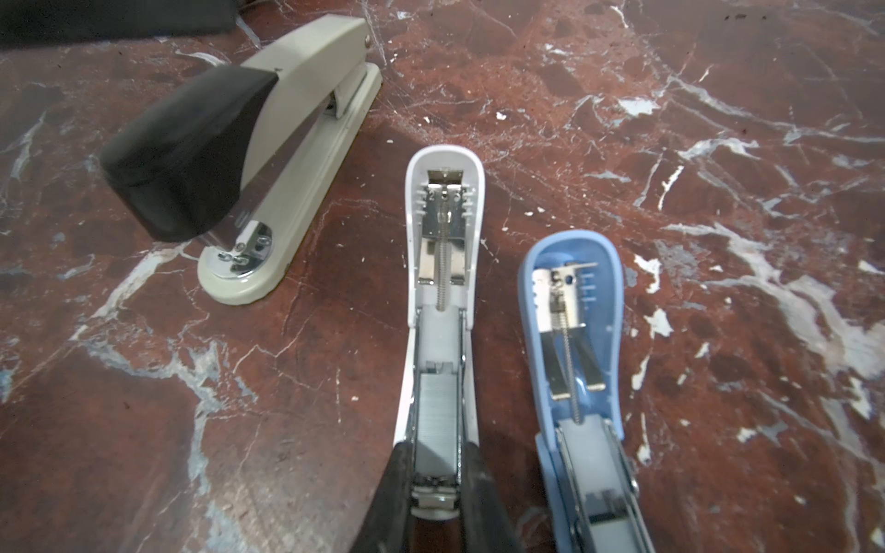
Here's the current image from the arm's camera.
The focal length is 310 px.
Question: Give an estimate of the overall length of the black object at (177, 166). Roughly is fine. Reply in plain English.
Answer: Measured end to end, the black object at (177, 166) is approximately 6 cm.

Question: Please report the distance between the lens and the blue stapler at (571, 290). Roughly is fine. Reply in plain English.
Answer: The blue stapler at (571, 290) sits 10 cm from the camera.

